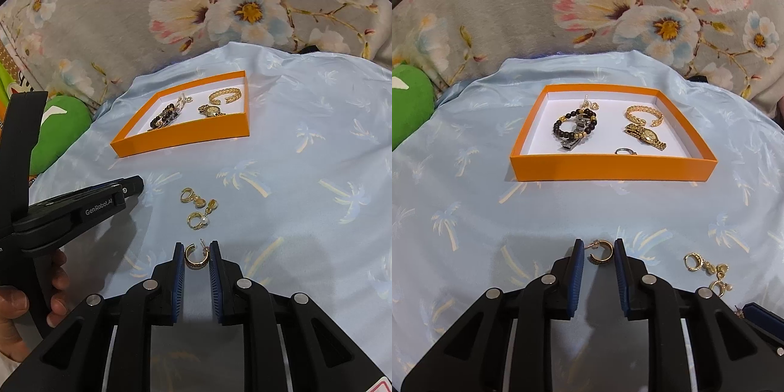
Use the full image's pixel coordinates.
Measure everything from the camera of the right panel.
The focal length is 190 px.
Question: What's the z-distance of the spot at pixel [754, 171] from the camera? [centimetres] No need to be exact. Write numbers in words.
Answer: Twenty centimetres

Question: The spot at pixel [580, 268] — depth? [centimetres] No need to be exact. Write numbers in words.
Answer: Ten centimetres

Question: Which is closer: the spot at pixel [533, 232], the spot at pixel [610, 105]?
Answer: The spot at pixel [533, 232]

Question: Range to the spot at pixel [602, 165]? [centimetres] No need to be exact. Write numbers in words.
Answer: Sixteen centimetres

